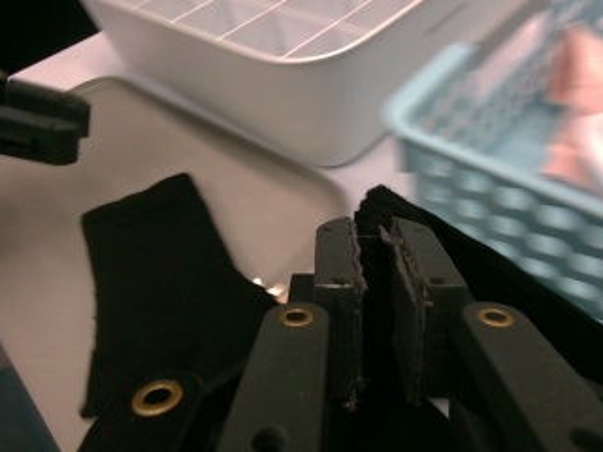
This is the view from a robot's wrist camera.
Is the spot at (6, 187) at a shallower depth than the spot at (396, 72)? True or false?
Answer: false
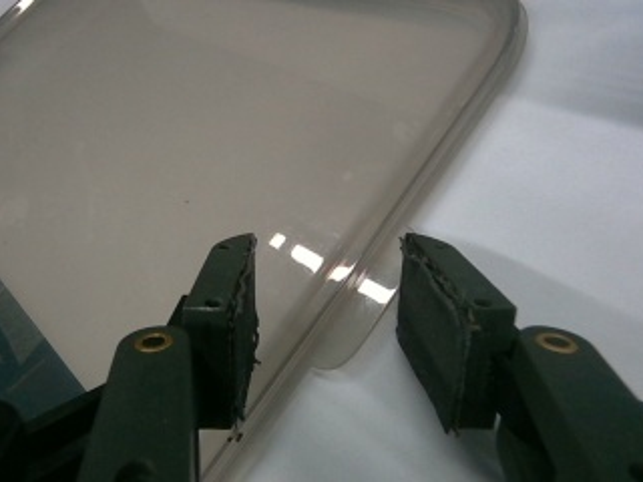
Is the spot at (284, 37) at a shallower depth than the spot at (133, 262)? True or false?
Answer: false
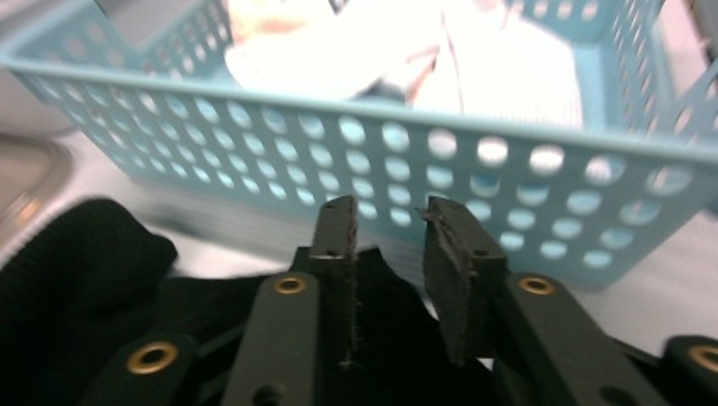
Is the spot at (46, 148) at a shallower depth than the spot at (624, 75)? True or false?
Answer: false
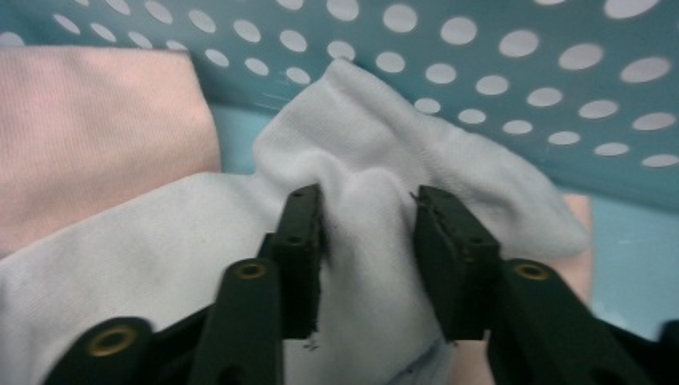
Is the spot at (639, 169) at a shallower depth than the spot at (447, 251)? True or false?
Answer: false
